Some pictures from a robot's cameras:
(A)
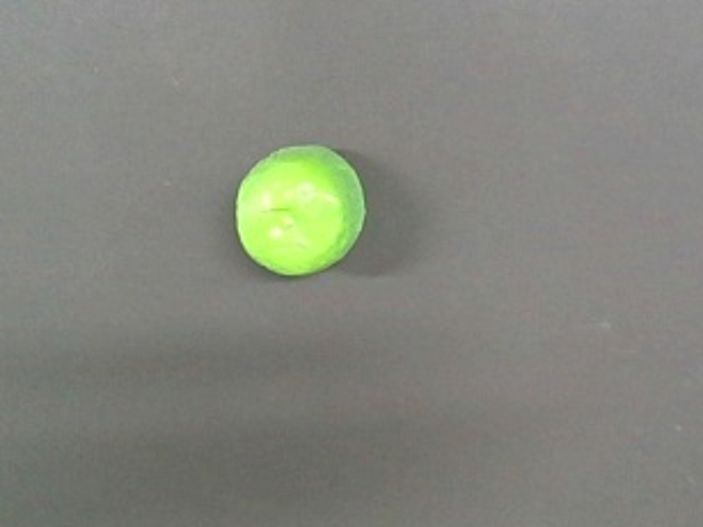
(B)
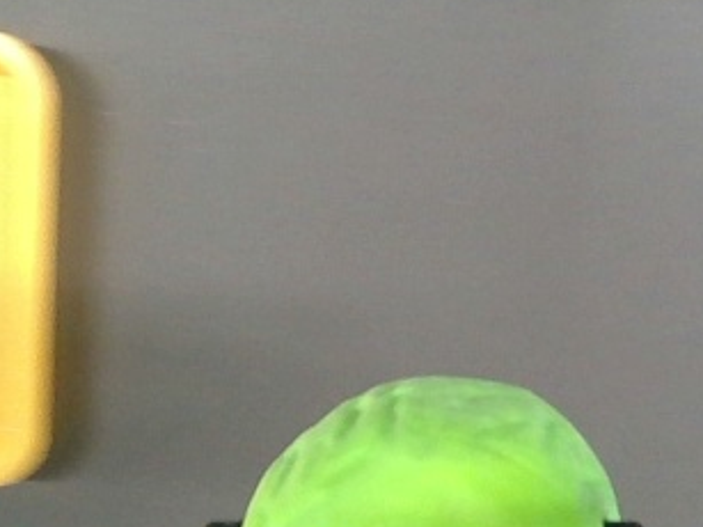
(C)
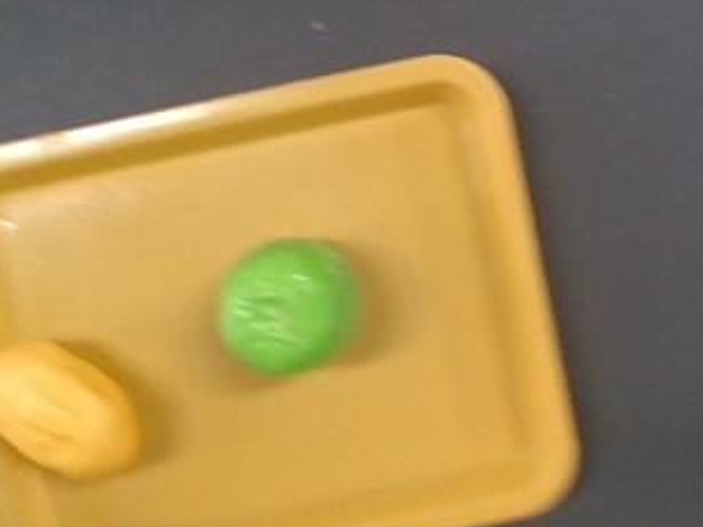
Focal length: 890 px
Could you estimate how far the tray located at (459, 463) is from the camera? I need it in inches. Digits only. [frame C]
20.6

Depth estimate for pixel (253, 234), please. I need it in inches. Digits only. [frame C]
20.7

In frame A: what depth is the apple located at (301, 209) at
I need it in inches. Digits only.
19.8

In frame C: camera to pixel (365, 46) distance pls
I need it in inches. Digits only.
20.0

